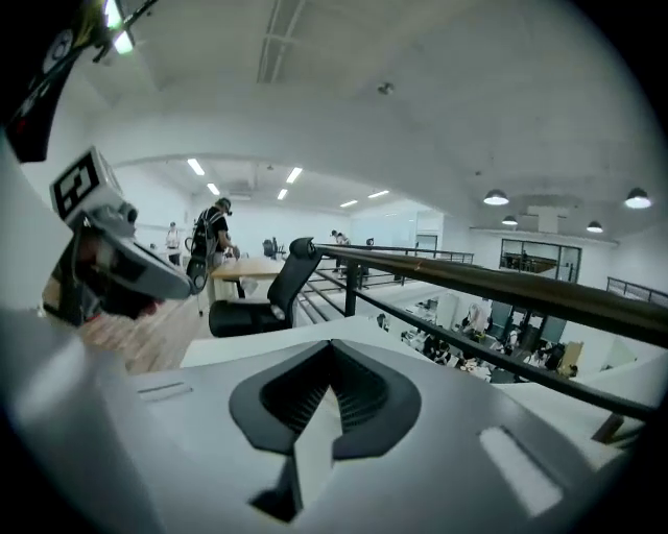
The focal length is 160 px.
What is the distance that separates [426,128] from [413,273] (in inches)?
137.92

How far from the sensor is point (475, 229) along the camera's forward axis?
504.6 cm

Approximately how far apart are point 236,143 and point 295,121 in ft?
2.958

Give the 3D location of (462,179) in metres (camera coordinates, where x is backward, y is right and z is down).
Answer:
(-3.381, 3.652, -2.374)

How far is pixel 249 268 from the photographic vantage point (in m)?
1.532

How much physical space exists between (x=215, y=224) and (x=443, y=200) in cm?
499.1

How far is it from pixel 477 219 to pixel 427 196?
3.505 metres

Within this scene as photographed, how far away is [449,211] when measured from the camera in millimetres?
3876

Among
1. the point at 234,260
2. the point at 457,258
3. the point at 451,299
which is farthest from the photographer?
the point at 451,299

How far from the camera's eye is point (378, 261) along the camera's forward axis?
68.4 cm

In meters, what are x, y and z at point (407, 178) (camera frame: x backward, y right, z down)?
(-2.902, 1.563, -1.794)

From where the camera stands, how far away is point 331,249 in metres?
1.070

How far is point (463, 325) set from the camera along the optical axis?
548.8 centimetres

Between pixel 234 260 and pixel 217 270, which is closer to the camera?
pixel 217 270

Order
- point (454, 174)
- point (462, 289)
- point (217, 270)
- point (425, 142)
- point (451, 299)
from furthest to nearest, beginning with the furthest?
point (451, 299)
point (454, 174)
point (425, 142)
point (217, 270)
point (462, 289)

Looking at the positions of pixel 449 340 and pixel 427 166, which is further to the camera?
pixel 427 166

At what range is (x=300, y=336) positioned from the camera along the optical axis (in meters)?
0.464

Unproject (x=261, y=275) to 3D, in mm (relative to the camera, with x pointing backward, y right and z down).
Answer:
(-1364, -656, 109)

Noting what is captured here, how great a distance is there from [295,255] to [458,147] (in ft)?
13.240

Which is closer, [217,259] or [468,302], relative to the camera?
[217,259]

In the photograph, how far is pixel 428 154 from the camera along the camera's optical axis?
9.267 ft

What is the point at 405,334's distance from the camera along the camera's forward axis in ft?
14.044

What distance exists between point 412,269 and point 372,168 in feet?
8.782
